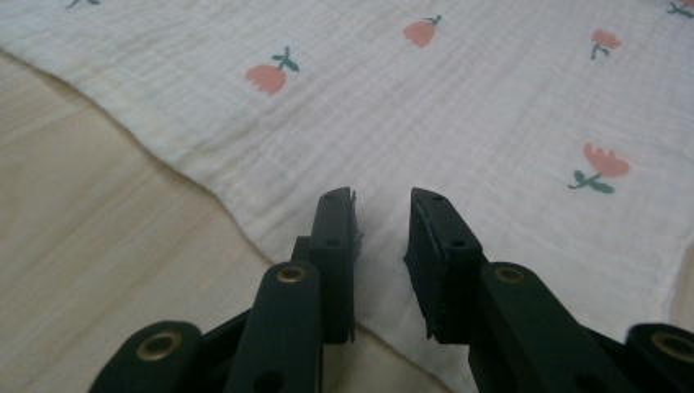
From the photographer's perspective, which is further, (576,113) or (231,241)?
(576,113)

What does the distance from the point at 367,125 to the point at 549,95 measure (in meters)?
0.086

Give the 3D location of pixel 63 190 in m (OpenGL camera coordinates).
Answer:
(-0.094, 0.002, -0.116)

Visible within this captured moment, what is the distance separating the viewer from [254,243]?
0.114 metres

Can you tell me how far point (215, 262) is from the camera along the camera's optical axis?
10.9 centimetres

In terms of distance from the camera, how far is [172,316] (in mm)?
101

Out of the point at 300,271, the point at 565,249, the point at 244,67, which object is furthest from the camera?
the point at 244,67

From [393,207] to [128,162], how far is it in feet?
0.308

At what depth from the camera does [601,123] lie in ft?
0.503

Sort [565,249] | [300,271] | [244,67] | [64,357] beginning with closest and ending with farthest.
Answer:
[300,271]
[64,357]
[565,249]
[244,67]

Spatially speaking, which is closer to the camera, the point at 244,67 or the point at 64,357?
the point at 64,357

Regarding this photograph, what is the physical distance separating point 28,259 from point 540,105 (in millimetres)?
196

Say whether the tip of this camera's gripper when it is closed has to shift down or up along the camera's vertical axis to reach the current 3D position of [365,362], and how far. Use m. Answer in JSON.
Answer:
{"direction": "down", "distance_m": 0.039}

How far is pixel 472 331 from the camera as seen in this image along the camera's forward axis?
0.249ft

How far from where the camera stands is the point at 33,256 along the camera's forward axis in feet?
0.346

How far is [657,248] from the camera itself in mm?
125

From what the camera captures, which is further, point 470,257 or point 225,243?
point 225,243

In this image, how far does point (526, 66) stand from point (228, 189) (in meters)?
0.146

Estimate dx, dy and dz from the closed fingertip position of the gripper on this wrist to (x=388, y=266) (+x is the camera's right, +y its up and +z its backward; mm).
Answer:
(4, -15, 0)

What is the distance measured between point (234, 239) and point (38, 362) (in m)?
0.058

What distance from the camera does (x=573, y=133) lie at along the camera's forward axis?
0.488 ft

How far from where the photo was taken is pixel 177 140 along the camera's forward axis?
5.11 inches

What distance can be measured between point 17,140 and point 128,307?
7.8cm

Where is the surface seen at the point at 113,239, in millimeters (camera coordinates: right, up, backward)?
(-73, -13, -110)

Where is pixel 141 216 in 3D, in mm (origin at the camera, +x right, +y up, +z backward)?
(-67, -7, -114)

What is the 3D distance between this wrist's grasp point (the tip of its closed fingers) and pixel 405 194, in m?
0.020

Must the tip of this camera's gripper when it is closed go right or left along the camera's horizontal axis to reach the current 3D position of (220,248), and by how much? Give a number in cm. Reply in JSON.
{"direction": "left", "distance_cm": 5.0}
